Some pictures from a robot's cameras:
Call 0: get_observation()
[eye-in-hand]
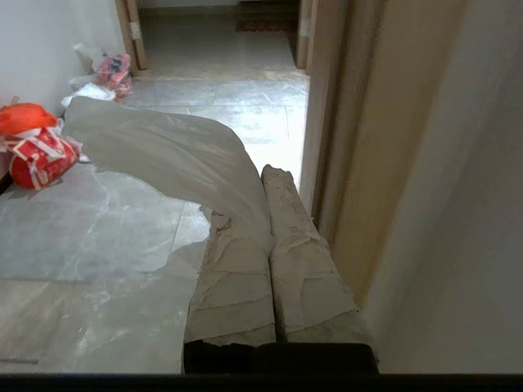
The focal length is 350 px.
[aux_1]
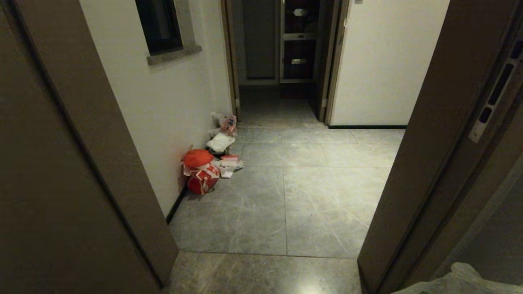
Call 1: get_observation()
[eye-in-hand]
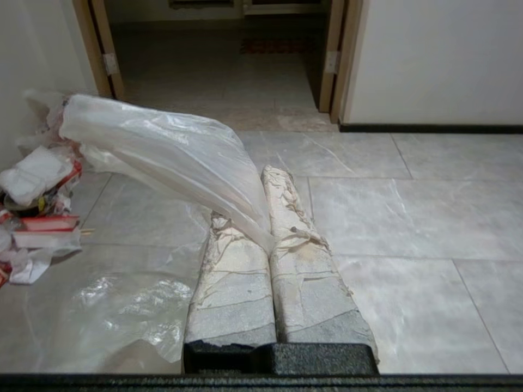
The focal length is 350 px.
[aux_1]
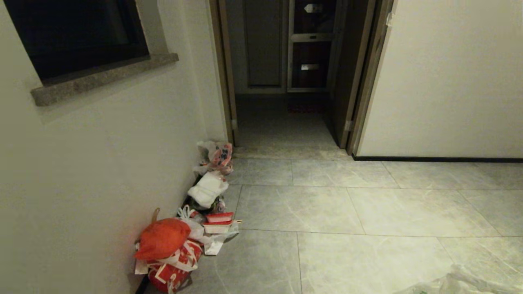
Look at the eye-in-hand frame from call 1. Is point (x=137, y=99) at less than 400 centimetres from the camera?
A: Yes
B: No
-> A
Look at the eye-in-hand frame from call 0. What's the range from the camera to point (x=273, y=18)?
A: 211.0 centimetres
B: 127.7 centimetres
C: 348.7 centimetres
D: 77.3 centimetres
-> C
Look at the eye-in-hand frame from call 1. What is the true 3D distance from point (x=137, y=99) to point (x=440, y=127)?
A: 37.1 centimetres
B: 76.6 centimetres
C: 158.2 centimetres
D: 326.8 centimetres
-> C
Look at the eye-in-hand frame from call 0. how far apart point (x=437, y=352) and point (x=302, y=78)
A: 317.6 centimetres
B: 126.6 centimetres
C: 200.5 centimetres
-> C
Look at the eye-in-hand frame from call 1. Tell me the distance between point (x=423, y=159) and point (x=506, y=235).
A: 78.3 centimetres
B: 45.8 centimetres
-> B
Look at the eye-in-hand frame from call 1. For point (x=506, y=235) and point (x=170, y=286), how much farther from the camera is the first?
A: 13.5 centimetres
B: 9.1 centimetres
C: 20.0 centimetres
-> C
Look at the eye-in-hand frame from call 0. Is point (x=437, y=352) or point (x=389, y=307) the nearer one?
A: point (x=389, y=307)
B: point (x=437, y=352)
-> B
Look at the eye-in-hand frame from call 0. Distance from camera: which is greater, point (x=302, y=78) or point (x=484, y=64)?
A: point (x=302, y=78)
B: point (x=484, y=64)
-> A
